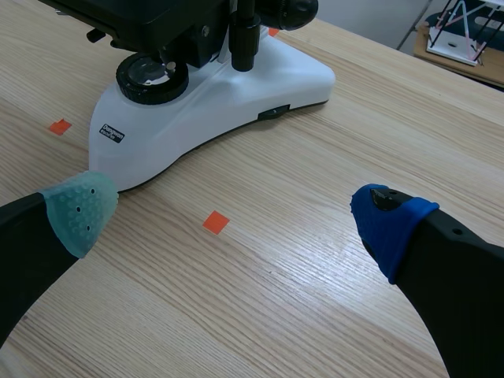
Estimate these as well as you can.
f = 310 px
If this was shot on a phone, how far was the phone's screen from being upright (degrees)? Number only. 59
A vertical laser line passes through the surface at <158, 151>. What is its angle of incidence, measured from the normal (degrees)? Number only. 85
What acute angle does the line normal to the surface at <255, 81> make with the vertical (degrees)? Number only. 21
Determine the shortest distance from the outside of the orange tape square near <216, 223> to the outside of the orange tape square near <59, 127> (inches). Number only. 7.7
